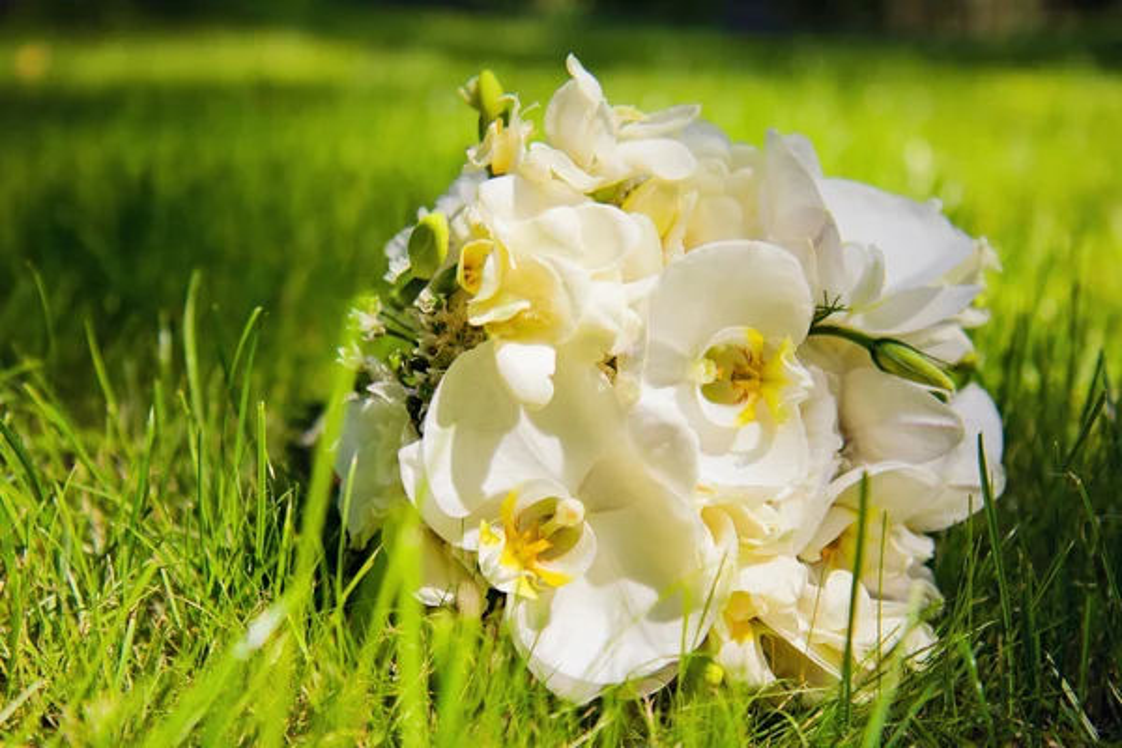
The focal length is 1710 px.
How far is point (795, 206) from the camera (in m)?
0.547
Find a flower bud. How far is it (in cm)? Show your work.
Position in the image: (909, 363)
Edge pixels: (872, 346), (952, 386)
Apparent size = √((952 − 872)² + (386 − 346)²) = 89 px
Real size ≈ 2.9 cm
Distance from the camera = focal length × real size / apparent size = 1710 × 2.9 / 89 = 55.7 cm
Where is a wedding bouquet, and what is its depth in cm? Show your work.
Position in the image: (674, 399)
Edge pixels: (371, 298), (977, 505)
Apparent size = √((977 − 371)² + (505 − 298)²) = 640 px
Real size ≈ 19.8 cm
Distance from the camera = focal length × real size / apparent size = 1710 × 19.8 / 640 = 52.9 cm
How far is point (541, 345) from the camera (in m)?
0.508
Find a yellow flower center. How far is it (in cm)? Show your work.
Position in the image: (535, 539)
Edge pixels: (517, 591), (560, 500)
Apparent size = √((560 − 517)² + (591 − 500)²) = 101 px
Real size ≈ 3.1 cm
Distance from the camera = focal length × real size / apparent size = 1710 × 3.1 / 101 = 52.5 cm
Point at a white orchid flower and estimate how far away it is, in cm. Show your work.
Position in the image: (565, 524)
Edge pixels: (449, 371), (670, 662)
Apparent size = √((670 − 449)² + (662 − 371)²) = 365 px
Real size ≈ 11.1 cm
Distance from the camera = focal length × real size / apparent size = 1710 × 11.1 / 365 = 52.0 cm
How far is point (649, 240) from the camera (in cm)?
53.5
